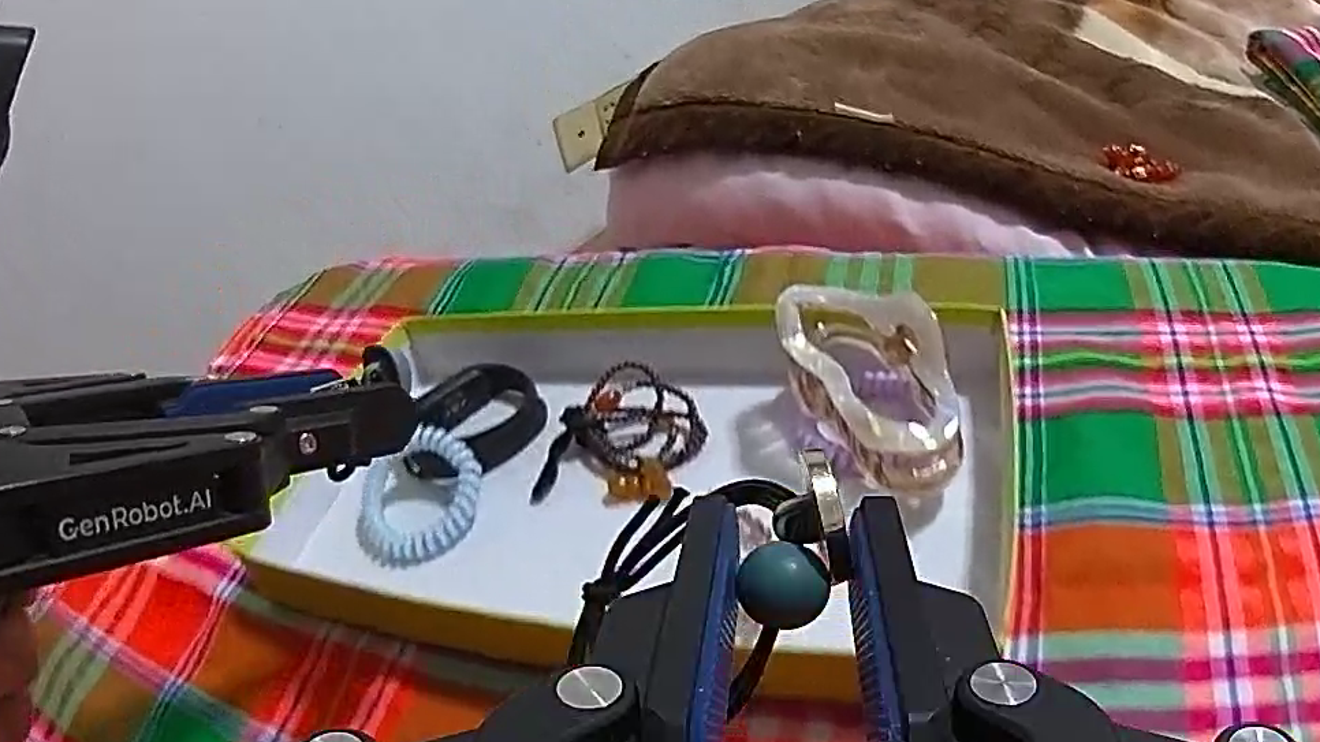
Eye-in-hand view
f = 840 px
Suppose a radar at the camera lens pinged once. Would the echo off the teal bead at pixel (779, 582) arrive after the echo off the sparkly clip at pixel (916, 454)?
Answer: No
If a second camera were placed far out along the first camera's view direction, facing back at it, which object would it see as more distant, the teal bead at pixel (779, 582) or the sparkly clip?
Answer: The teal bead
